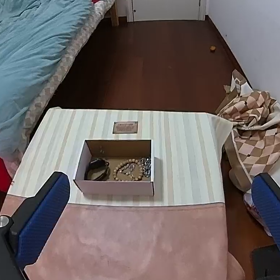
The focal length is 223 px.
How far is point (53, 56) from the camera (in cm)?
87.9
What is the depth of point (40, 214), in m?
0.076
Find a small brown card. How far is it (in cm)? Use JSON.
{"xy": [125, 127], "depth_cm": 66.6}
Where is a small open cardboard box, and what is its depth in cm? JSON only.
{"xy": [112, 186], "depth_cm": 47.2}
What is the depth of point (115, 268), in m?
0.370
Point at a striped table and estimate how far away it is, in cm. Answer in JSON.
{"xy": [183, 154], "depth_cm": 59.1}
